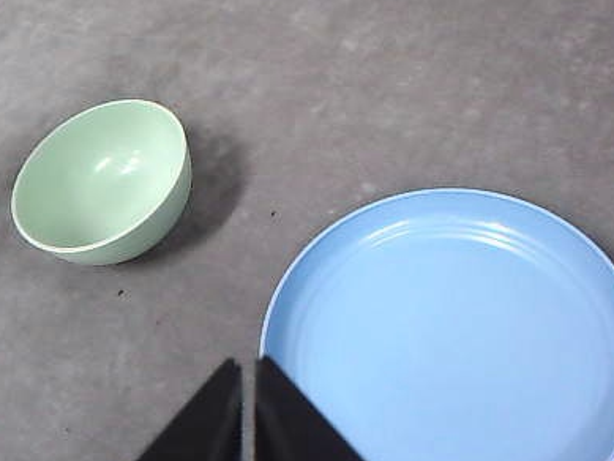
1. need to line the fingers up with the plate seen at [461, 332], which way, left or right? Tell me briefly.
The plate seen at [461, 332]? right.
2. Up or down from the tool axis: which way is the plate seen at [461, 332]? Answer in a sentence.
The gripper should go down.
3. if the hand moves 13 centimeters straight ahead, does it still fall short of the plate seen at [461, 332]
yes
